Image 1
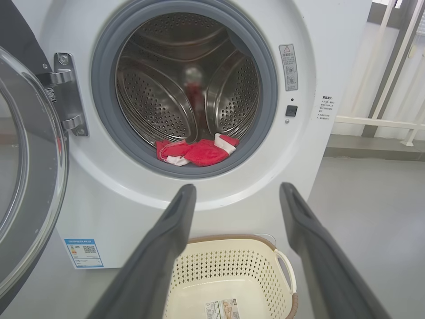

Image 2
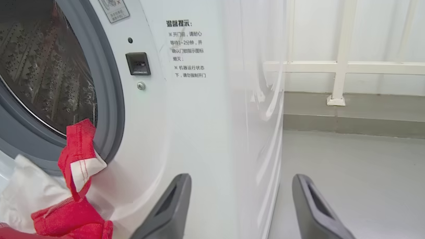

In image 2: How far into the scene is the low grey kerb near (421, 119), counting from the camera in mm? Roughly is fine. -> roughly 797 mm
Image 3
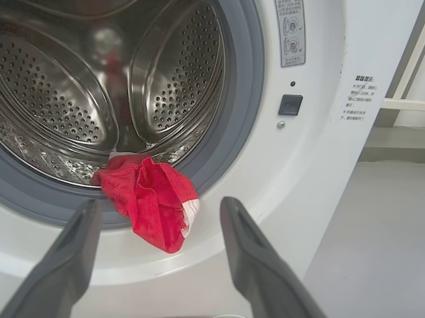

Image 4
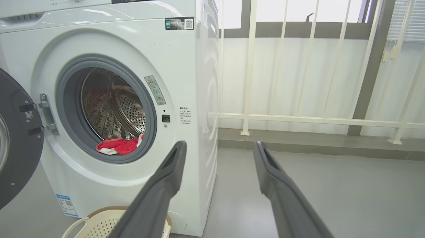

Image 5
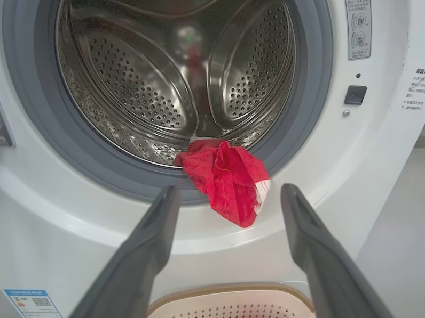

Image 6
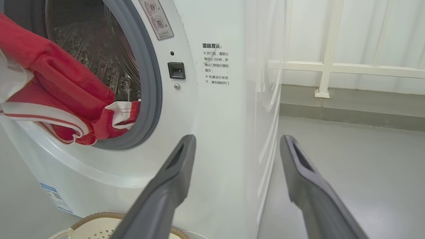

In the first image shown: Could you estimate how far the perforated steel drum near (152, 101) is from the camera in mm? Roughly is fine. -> roughly 735 mm
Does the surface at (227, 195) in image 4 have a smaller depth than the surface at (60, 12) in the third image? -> no
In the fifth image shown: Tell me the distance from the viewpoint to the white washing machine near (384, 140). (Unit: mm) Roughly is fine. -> roughly 292 mm
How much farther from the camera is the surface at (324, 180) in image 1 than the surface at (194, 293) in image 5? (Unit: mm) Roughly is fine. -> 611 mm
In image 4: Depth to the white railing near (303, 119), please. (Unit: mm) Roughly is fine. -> roughly 1179 mm
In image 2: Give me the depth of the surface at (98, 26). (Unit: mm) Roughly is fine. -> roughly 249 mm
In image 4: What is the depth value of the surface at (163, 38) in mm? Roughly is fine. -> roughly 379 mm
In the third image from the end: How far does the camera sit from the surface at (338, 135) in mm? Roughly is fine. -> roughly 1229 mm
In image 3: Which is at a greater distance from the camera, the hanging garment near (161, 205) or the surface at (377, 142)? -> the surface at (377, 142)
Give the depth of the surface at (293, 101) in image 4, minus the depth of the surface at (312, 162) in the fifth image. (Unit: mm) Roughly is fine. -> 878 mm
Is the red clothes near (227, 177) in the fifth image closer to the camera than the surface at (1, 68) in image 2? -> yes
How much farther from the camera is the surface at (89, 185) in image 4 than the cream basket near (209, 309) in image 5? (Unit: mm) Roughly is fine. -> 122 mm
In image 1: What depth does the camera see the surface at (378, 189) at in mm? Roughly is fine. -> roughly 975 mm
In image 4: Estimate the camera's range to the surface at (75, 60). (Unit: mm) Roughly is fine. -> roughly 444 mm
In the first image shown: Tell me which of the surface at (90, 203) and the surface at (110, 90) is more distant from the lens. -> the surface at (90, 203)
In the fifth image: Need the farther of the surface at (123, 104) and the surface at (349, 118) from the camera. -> the surface at (123, 104)
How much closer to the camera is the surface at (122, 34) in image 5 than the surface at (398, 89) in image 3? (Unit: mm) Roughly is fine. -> 876 mm
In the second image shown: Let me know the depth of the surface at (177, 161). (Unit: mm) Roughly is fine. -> roughly 268 mm
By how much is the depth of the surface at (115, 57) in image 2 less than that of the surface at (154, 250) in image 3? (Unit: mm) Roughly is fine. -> 124 mm
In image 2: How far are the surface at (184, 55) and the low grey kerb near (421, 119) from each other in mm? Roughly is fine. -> roughly 935 mm
